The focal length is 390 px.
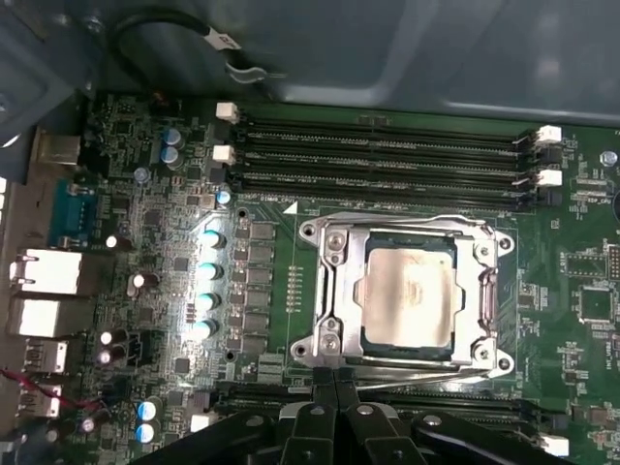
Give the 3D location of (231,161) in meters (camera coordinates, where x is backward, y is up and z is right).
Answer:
(-0.170, 0.033, -0.034)

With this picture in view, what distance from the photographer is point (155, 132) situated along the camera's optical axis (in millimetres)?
187

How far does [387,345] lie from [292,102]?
0.12 m

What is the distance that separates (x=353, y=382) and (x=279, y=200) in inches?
3.47

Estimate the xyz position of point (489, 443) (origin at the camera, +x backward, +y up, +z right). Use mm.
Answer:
(-97, -53, 46)

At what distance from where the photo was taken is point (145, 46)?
151 millimetres

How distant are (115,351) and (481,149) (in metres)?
0.19

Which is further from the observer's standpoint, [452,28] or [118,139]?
[118,139]

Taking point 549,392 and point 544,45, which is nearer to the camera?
point 544,45

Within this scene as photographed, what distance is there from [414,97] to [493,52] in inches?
1.63

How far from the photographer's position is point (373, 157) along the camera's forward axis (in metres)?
0.18

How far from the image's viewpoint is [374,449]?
0.301ft

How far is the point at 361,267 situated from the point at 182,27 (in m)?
0.12

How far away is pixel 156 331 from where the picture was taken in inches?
6.93

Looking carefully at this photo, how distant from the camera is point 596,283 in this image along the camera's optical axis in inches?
7.19

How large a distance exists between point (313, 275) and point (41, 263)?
112mm

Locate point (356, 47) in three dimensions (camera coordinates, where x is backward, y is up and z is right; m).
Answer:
(-0.150, 0.074, 0.019)

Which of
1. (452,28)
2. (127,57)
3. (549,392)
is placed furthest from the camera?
(549,392)

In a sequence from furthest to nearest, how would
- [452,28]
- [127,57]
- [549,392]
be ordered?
[549,392], [127,57], [452,28]

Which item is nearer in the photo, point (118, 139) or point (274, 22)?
point (274, 22)

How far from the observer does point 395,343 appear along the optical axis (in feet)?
0.56

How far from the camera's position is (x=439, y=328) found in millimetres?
171

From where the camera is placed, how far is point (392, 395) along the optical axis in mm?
173
